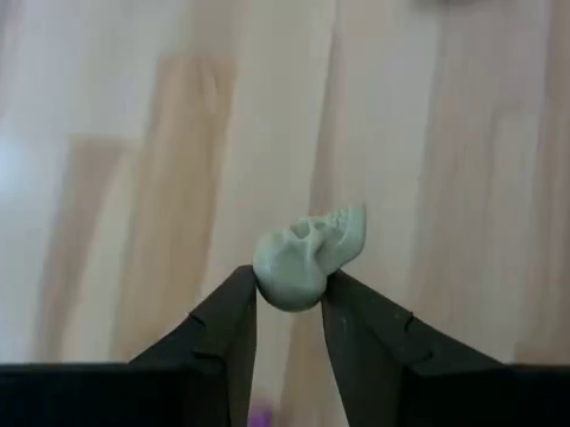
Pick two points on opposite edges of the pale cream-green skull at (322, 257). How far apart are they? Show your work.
True span ≈ 2.8 cm
Edges: (257, 279), (363, 244)
Span in the image = √((363 − 257)² + (279 − 244)²) = 112 px
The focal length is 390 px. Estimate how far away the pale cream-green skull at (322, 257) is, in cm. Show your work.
Distance = focal length × true span / span in the image = 390 × 2.8 / 112 = 9.8 cm
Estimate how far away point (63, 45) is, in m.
0.207
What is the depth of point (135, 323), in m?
0.186
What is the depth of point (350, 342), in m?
0.081
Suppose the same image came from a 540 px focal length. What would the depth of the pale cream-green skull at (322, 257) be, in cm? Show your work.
Distance = focal length × true span / span in the image = 540 × 2.8 / 112 = 13.5 cm
